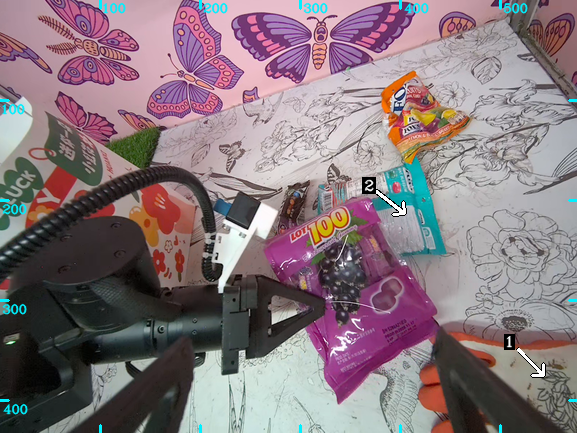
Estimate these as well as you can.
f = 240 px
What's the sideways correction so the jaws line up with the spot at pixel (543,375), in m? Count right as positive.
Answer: 0.211
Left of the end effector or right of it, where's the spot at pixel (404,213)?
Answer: right
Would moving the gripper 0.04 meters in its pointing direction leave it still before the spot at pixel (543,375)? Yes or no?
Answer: Yes.
